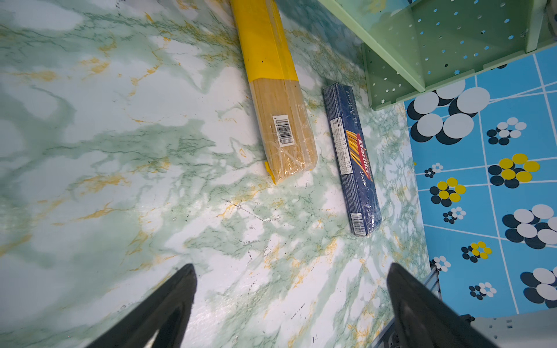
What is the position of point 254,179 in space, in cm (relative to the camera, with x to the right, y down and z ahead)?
(-4.7, 2.1, 25.1)

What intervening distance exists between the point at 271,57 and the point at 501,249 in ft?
2.600

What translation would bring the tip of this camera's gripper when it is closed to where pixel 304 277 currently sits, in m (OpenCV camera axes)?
(0.020, 0.105, 0.186)

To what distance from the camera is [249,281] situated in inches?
8.85

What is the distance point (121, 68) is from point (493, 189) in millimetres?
871

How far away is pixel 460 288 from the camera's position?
622mm

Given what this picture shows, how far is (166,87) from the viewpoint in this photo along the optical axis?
0.198m

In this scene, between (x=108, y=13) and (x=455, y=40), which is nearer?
(x=108, y=13)

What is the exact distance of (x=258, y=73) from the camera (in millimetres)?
243

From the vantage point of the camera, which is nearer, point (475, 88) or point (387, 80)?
point (387, 80)

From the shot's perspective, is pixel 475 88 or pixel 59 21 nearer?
pixel 59 21

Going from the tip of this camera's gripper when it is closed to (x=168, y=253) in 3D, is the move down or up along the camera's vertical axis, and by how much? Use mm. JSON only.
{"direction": "down", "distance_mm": 28}

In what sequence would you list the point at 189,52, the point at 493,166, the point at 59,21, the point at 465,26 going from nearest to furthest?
the point at 59,21
the point at 189,52
the point at 465,26
the point at 493,166

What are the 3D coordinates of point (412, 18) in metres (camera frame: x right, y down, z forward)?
(0.273, -0.300, 0.440)

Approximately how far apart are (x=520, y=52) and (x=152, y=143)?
542mm

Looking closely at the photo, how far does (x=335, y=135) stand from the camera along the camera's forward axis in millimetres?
362

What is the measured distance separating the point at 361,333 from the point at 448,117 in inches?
26.51

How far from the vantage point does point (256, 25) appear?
24.8 cm

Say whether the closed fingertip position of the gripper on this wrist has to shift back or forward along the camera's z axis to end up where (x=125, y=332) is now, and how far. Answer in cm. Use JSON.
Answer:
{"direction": "back", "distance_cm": 3.6}

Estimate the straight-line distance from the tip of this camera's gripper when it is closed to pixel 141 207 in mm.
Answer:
152

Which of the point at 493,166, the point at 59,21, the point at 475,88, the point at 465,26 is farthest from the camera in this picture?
the point at 475,88

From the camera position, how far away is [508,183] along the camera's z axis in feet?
1.831

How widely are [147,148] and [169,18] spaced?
0.135m

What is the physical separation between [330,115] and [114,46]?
301 mm

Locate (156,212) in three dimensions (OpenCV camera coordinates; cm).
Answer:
(-12.3, 4.3, 17.7)

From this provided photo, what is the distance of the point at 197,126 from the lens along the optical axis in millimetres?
213

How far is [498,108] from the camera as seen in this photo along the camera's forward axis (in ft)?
1.905
